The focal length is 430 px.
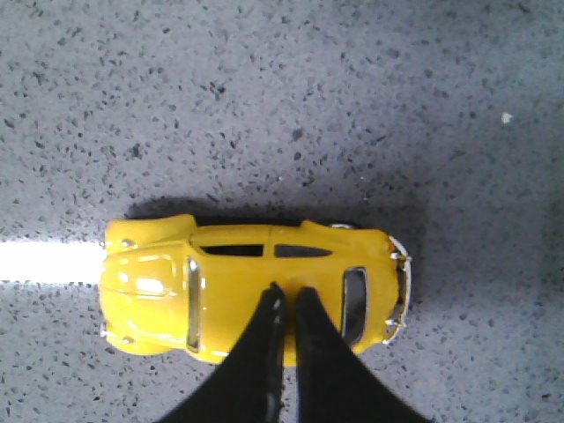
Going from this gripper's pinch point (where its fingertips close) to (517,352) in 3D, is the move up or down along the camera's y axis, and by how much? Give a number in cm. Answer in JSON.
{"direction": "down", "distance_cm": 2.8}

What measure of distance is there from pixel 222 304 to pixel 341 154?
7.2cm

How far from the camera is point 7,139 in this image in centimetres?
15.8

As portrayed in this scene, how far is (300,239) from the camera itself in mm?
135

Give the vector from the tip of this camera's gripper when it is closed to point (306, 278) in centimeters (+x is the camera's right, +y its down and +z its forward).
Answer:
(0.5, -1.0, 0.8)

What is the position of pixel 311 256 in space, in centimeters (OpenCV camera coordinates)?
(0.8, 1.6, 13.1)

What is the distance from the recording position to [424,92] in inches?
6.28

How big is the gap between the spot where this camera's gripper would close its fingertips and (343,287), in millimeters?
21

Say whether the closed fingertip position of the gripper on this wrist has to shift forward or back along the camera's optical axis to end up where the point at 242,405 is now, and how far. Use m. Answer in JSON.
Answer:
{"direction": "back", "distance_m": 0.051}

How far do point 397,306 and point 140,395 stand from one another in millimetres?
107

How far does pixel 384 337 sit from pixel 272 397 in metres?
0.076

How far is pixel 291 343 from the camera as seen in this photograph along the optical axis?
10.6 centimetres

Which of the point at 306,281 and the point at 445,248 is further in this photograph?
the point at 445,248

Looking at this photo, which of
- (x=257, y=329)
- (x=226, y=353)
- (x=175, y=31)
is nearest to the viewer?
(x=257, y=329)

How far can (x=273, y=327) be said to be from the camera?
9.2 cm

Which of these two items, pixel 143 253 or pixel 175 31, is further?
pixel 175 31

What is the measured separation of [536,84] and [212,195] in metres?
0.126

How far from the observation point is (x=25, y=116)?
157 mm

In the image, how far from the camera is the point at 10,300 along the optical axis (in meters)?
0.166

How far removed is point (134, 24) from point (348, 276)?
0.115m

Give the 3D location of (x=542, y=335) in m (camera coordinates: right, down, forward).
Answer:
(0.102, 0.053, 0.172)

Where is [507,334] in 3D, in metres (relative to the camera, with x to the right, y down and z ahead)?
(0.088, 0.052, 0.172)

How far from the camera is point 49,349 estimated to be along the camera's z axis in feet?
0.553

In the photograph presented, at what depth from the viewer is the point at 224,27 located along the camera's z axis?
15.5cm

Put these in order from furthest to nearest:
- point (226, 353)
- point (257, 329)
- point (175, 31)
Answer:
point (175, 31)
point (226, 353)
point (257, 329)

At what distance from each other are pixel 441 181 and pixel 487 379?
0.269 ft
